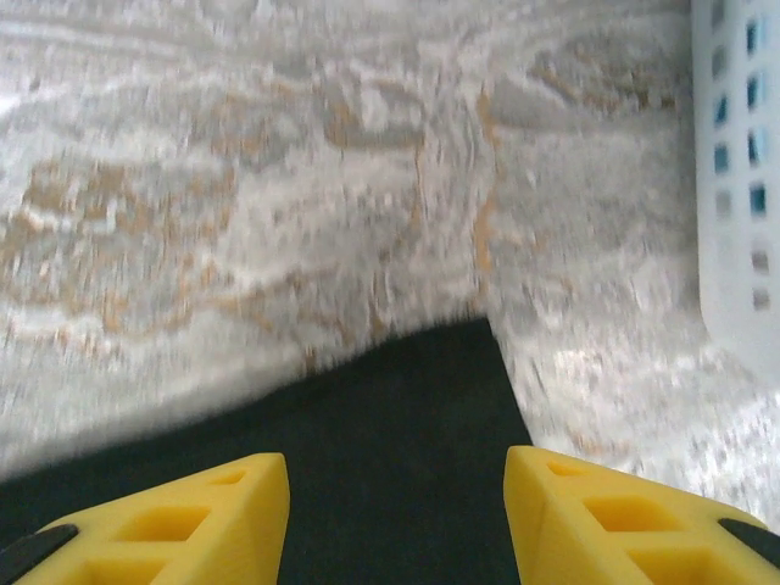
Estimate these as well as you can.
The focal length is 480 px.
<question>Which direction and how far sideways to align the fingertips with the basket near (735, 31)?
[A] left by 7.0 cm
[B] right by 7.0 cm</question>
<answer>[B]</answer>
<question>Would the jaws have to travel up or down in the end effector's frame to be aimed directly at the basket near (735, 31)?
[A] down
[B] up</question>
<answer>[B]</answer>
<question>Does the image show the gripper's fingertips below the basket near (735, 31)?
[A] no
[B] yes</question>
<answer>[B]</answer>
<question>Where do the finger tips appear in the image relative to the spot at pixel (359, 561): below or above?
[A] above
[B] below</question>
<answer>[A]</answer>
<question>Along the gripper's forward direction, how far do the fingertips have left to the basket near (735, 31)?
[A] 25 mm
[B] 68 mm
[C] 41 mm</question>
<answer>[C]</answer>
